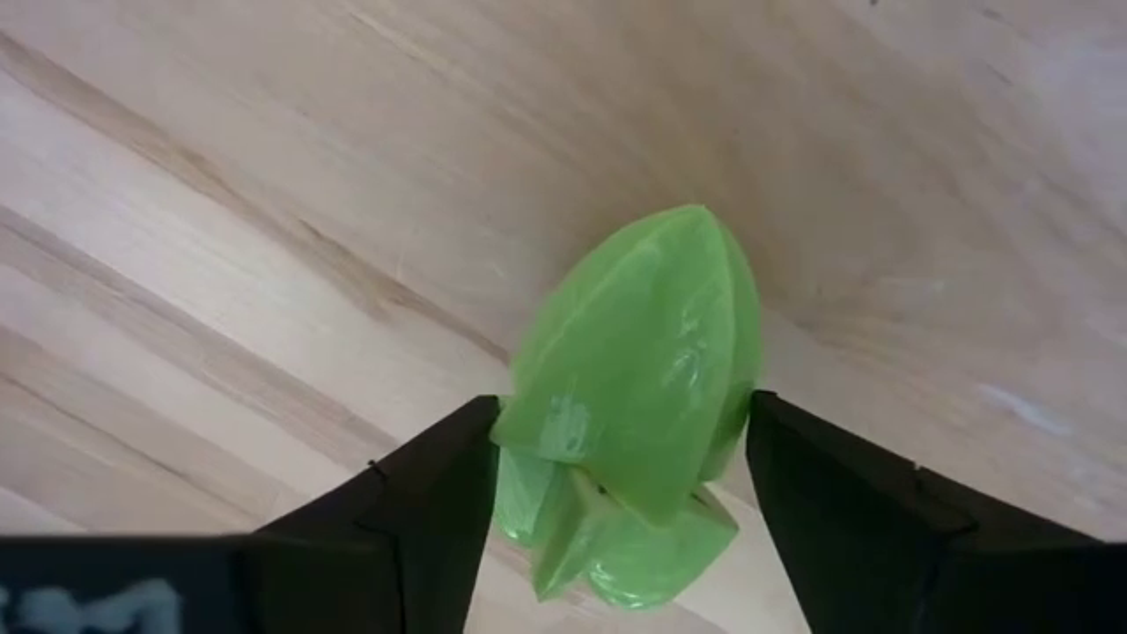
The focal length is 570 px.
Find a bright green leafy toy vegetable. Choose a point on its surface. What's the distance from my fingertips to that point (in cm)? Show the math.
Where the fingertips would meet: pixel (619, 417), depth ≈ 10.9 cm
Bright green leafy toy vegetable: pixel (636, 363), depth ≈ 9.7 cm
Forward = object depth − fingertip depth = 9.7 − 10.9 = -1.2 cm
Right of the fingertips ≈ 0.2 cm
Down from the fingertips ≈ -1.1 cm
Total distance = √(forward² + right² + down²) = √((-1.2)² + 0.2² + (-1.1)²) = 1.6 cm
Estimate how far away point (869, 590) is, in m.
0.07
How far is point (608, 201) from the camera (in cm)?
11.4
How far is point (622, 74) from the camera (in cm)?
10.1
